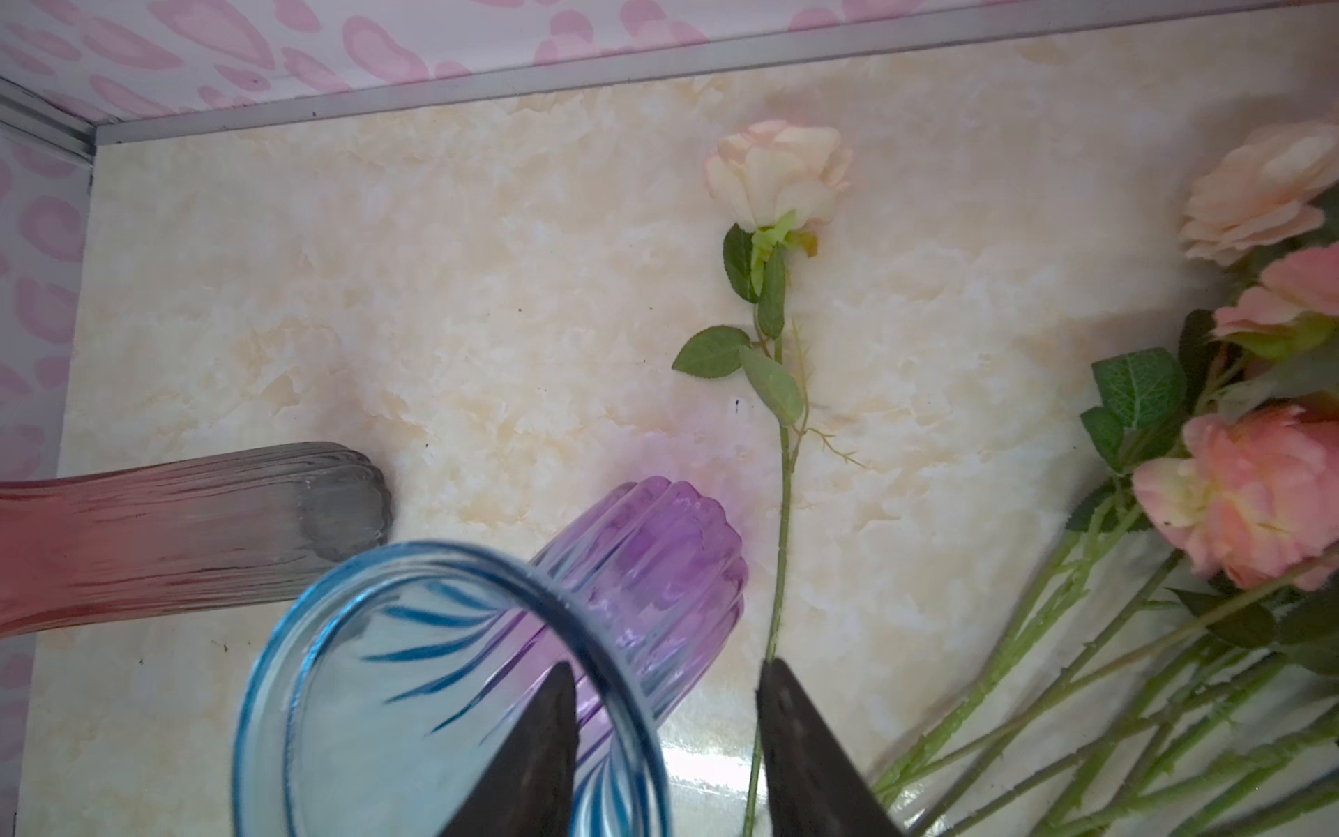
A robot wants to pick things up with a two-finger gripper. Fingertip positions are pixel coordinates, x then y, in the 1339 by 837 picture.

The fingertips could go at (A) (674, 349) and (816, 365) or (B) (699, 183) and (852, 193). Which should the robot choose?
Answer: B

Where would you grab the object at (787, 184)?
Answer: [[697, 183], [845, 220]]

